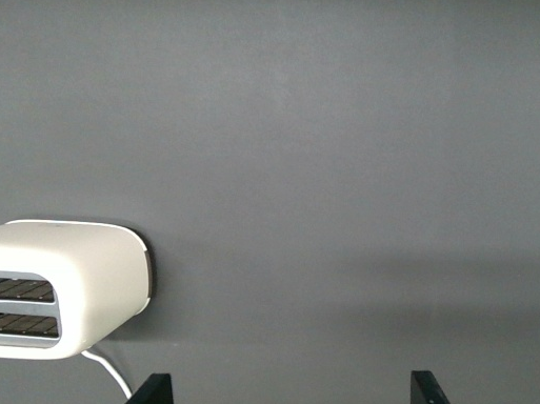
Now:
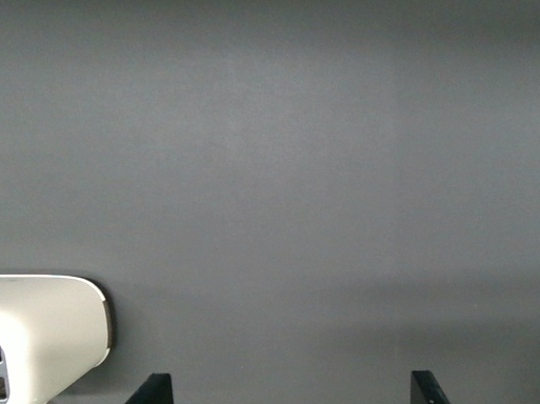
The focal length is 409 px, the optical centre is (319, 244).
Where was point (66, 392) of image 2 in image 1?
[108, 338]
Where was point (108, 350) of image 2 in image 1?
[149, 300]
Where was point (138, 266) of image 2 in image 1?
[179, 218]
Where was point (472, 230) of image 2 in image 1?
[522, 198]
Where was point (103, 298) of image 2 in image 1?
[145, 248]
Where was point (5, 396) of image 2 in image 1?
[57, 335]
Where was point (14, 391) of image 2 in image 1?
[65, 332]
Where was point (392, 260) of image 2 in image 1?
[436, 225]
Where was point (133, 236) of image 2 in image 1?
[175, 188]
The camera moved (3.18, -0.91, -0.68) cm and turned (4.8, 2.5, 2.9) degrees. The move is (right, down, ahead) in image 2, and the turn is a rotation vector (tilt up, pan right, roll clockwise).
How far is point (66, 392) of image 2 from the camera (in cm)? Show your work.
Match in image 1: (108, 338)
Lens distortion: small
With the camera's turn undone = (108, 338) rotated by (-4.8, -2.5, -2.9) degrees = (85, 389)
Parallax in x = 85 − 66 = 19 px
Pixels from centre = 85 − 319 = -234 px
Depth = (focal length × move right − pixels from centre × move ahead) / parallax = (409 × 3.18 − (-234) × (-0.68)) / 19 = (1300.62 − 159.12) / 19 = 1141.5 / 19 = 60.1 cm
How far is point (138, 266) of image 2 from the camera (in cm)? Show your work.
Match in image 1: (179, 218)
Lens distortion: small
With the camera's turn undone = (179, 218) rotated by (-4.8, -2.5, -2.9) degrees = (159, 260)
Parallax in x = 159 − 138 = 21 px
Pixels from centre = 159 − 319 = -160 px
Depth = (focal length × move right − pixels from centre × move ahead) / parallax = (409 × 3.18 − (-160) × (-0.68)) / 21 = (1300.62 − 108.8) / 21 = 1191.82 / 21 = 56.8 cm
